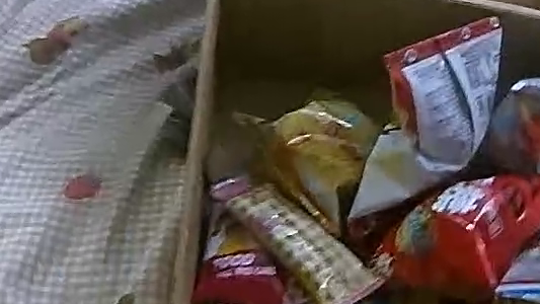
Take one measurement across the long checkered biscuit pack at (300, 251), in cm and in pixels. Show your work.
Actual size ≈ 9.8 cm
Endpoints: (214, 185), (363, 299)
Apparent size = √((363 - 214)² + (299 - 185)²) = 188 px
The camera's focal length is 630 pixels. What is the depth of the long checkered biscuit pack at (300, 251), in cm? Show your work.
Distance = focal length × actual size / apparent size = 630 × 9.8 / 188 = 32.8 cm
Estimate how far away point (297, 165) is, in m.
0.330
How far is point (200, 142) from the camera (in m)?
0.287
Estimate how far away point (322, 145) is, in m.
0.332
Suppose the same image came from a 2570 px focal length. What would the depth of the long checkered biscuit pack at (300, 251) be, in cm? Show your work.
Distance = focal length × actual size / apparent size = 2570 × 9.8 / 188 = 134.0 cm
